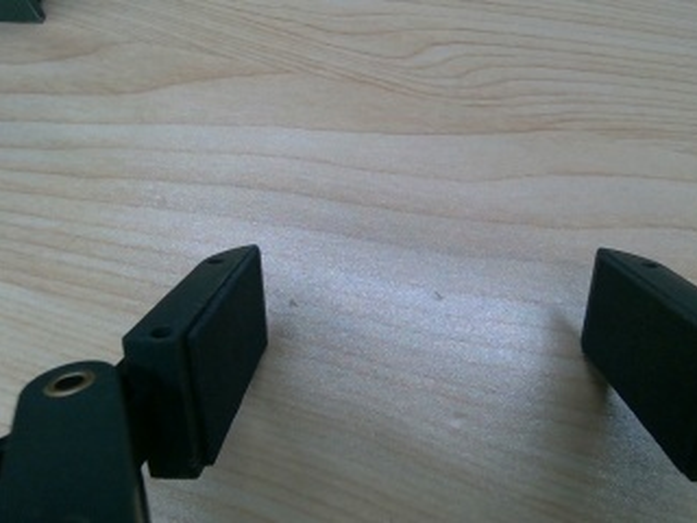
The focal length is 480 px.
Prompt: The point at (630, 171) or the point at (536, 500): which one is nearer the camera?
a) the point at (536, 500)
b) the point at (630, 171)
Response: a

Prompt: Does the point at (582, 460) appear closer to the camera than the point at (382, 186) in this picture?
a) Yes
b) No
Response: a

Prompt: Which one is deeper in the image, the point at (301, 308) or the point at (469, 31)?
a) the point at (301, 308)
b) the point at (469, 31)
Response: b

Prompt: Report the depth value at the point at (343, 151).
a) 3.1 in
b) 5.2 in
Response: b

Prompt: How far is the point at (343, 151) located from the point at (630, 171)?
a) 0.9 in
b) 3.2 in
c) 1.6 in
Response: b

